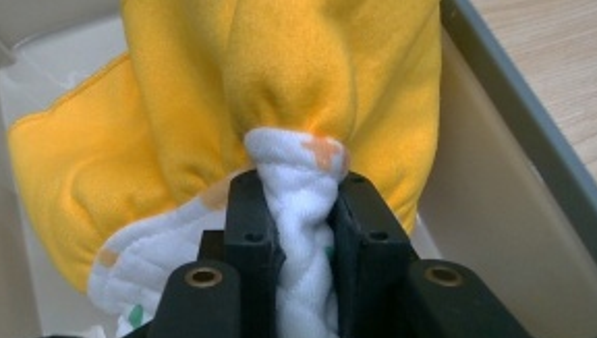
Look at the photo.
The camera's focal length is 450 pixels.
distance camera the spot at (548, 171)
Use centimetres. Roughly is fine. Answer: about 13cm
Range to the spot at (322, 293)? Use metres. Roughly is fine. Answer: about 0.08m
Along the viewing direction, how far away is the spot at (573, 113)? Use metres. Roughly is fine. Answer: about 0.24m
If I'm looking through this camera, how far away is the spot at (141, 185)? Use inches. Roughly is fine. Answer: about 5in
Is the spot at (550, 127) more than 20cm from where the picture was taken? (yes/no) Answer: no
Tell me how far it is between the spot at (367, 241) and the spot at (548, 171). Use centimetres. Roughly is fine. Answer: about 8cm
